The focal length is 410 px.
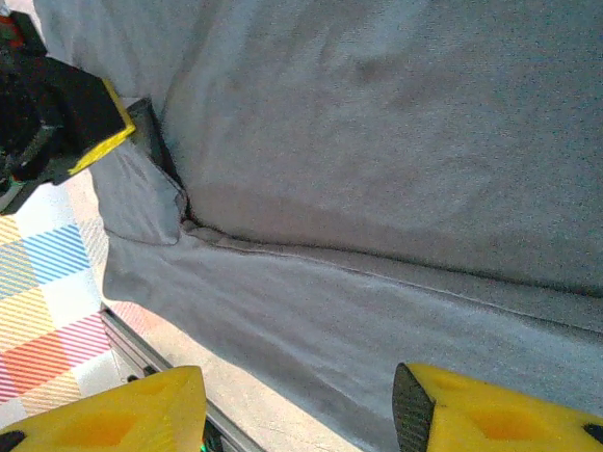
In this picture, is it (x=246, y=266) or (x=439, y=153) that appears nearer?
(x=439, y=153)

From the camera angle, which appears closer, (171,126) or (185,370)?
(185,370)

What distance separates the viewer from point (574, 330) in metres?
0.143

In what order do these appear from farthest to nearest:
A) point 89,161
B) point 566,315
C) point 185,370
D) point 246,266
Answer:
point 246,266 → point 89,161 → point 566,315 → point 185,370

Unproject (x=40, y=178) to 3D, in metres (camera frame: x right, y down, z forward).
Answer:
(-0.146, -0.027, 0.223)

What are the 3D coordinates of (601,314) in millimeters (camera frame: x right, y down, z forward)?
(98, 29, 134)

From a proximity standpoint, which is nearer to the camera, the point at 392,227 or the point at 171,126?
the point at 392,227

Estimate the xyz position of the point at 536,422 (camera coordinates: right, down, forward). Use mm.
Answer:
(37, 31, 65)

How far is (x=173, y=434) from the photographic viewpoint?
7.1 cm

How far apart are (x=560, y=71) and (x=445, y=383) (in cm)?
10.1

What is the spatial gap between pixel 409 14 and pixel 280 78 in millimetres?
77

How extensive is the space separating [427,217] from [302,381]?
0.170 m

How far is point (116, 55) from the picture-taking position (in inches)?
13.30

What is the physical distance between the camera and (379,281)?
0.661ft

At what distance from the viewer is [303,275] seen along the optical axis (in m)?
0.244

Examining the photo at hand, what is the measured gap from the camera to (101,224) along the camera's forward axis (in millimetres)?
542

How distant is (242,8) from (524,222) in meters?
0.169

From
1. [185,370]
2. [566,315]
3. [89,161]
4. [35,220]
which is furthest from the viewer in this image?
[35,220]

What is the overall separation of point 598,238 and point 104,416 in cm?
14.4

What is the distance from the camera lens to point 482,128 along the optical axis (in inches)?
5.69

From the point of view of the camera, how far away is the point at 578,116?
0.405 feet

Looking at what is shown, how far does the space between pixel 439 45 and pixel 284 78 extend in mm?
84

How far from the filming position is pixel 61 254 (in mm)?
695
